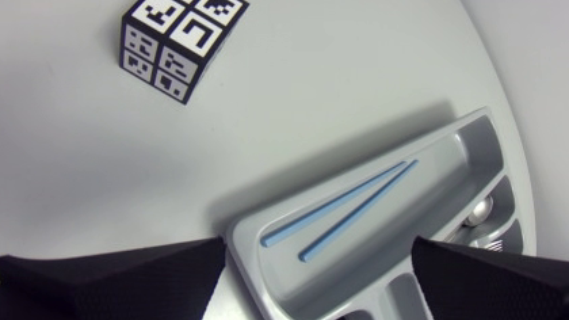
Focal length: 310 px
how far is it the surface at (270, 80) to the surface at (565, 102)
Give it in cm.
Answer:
63.2 cm
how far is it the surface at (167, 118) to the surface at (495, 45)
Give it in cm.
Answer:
68.0 cm
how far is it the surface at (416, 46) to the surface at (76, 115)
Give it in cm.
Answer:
40.6 cm
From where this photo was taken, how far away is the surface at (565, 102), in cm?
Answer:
44.1 cm
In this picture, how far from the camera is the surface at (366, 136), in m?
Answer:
0.292 m
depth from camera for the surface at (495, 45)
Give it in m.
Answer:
0.537 m
